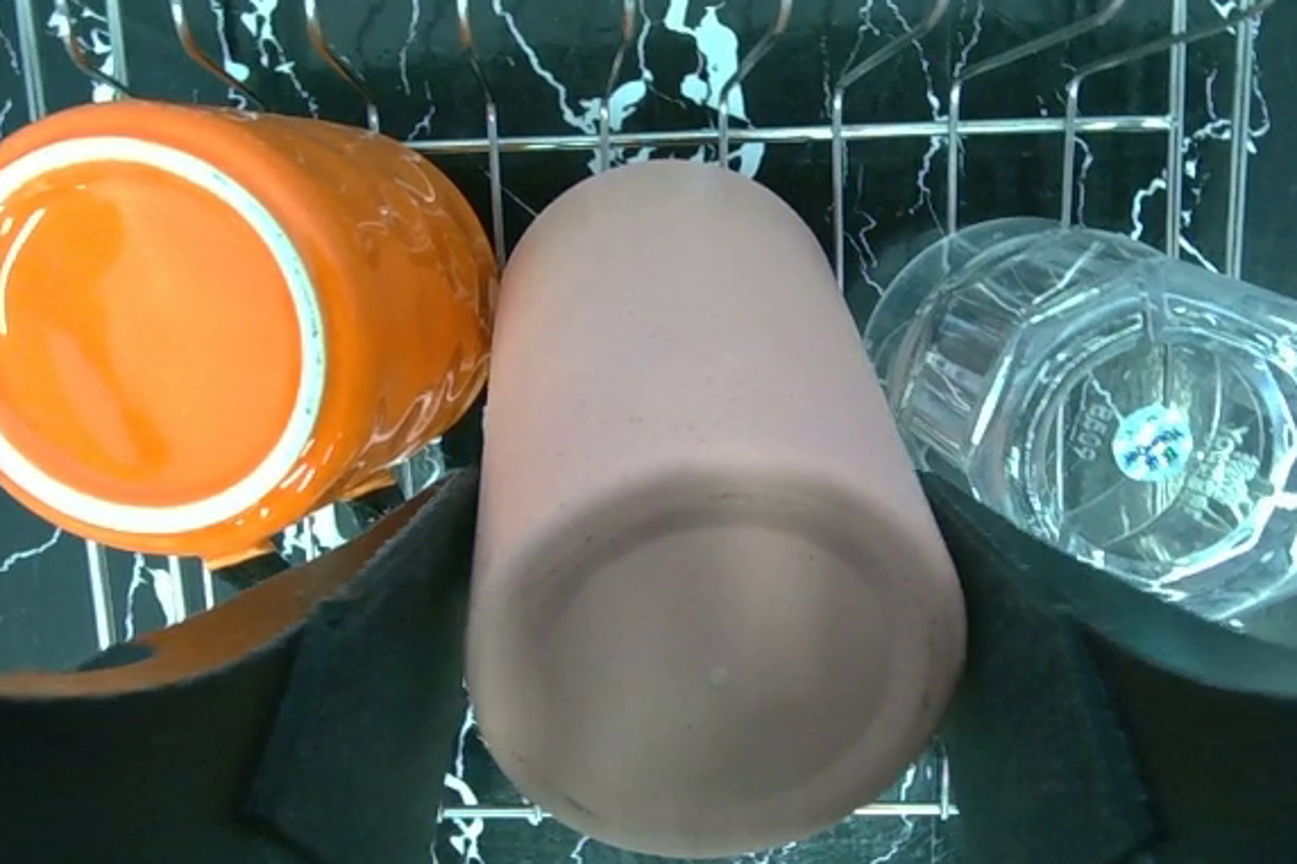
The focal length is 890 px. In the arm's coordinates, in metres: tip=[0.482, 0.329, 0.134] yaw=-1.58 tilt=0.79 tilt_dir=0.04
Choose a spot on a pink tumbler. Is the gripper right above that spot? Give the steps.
Pink tumbler: at (719, 602)
Going straight down, the gripper lands at: (694, 495)
Offset right in the image ≈ 0.006 m
Offset up in the image ≈ -0.002 m
Image right, in the arm's axes = (cos(yaw), sin(yaw)) = (cos(-1.58), sin(-1.58)) = (-0.009, -1.000)
Image up, in the arm's axes = (-sin(yaw), cos(yaw)) = (1.000, -0.009)
Move = offset right × image right + offset up × image up = 0.006 × (-0.009, -1.000) + (-0.002) × (1.000, -0.009) = (-0.002, -0.006) m
New position = tip + move = (0.482, 0.329) + (-0.002, -0.006) = (0.480, 0.323) m
Length of the move = √((-0.002)² + (-0.006)²) = 0.006 m
Lined up (within 0.02 m)? 0.006 < 0.02, so yes
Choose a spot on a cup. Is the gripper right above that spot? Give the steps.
Cup: at (230, 307)
Going straight down, the gripper lands at: (694, 495)
Offset right in the image ≈ -0.080 m
Offset up in the image ≈ 0.032 m
Image right, in the arm's axes = (cos(yaw), sin(yaw)) = (cos(-1.58), sin(-1.58)) = (-0.009, -1.000)
Image up, in the arm's axes = (-sin(yaw), cos(yaw)) = (1.000, -0.009)
Move = offset right × image right + offset up × image up = -0.080 × (-0.009, -1.000) + 0.032 × (1.000, -0.009) = (0.033, 0.080) m
New position = tip + move = (0.482, 0.329) + (0.033, 0.080) = (0.515, 0.409) m
Length of the move = √(0.033² + 0.080²) = 0.087 m
Lined up (within 0.02 m)? 0.087 ≥ 0.02, so no
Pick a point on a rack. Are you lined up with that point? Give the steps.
Rack: at (1248, 5)
Going straight down, the gripper lands at: (694, 495)
Offset right in the image ≈ 0.149 m
Offset up in the image ≈ 0.114 m
Image right, in the arm's axes = (cos(yaw), sin(yaw)) = (cos(-1.58), sin(-1.58)) = (-0.009, -1.000)
Image up, in the arm's axes = (-sin(yaw), cos(yaw)) = (1.000, -0.009)
Move = offset right × image right + offset up × image up = 0.149 × (-0.009, -1.000) + 0.114 × (1.000, -0.009) = (0.113, -0.150) m
New position = tip + move = (0.482, 0.329) + (0.113, -0.150) = (0.595, 0.179) m
Length of the move = √(0.113² + (-0.150)²) = 0.188 m
Lined up (within 0.02 m)? 0.188 ≥ 0.02, so no
